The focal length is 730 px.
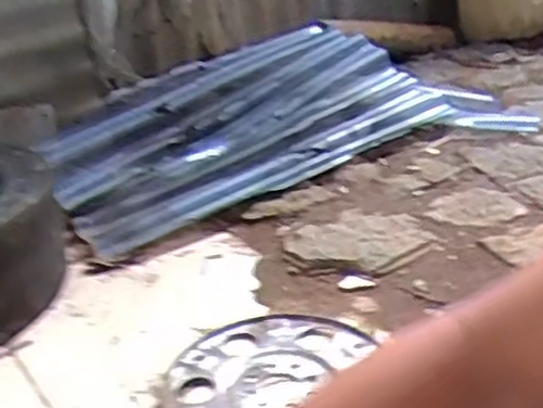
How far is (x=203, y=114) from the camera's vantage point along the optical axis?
4.792 feet

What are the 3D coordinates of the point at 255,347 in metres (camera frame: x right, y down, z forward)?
(-0.021, 0.186, 0.943)

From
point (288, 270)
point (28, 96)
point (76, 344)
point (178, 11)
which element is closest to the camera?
point (76, 344)

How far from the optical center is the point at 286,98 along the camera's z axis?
1.53 m

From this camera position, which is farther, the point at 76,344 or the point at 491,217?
the point at 491,217

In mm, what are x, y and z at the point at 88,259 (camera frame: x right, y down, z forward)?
(-293, 89, 1170)

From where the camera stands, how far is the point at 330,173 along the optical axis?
1.36 m

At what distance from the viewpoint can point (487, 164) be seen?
1.33 metres

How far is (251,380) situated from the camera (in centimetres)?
88.5

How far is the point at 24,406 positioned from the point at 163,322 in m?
0.21

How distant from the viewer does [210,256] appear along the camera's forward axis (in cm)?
117.2

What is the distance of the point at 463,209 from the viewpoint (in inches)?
47.54

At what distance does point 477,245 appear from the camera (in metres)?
1.12

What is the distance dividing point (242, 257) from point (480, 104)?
705mm

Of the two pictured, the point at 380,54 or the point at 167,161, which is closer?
the point at 167,161

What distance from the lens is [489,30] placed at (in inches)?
82.44

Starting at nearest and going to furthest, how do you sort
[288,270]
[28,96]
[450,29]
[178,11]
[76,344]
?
[76,344], [288,270], [28,96], [178,11], [450,29]

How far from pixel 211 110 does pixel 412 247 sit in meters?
0.55

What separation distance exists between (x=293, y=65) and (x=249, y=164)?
32.6cm

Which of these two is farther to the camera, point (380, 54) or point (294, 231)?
point (380, 54)

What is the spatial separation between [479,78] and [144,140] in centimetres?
86.2

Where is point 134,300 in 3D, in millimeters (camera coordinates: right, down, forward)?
(-200, 140, 1068)

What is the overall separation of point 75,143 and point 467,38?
1322mm
